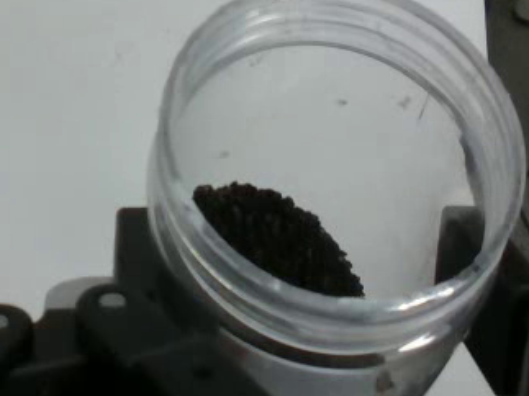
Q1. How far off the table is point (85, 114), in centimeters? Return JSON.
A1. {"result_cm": 0.0}

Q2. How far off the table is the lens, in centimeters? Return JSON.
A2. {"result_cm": 46.4}

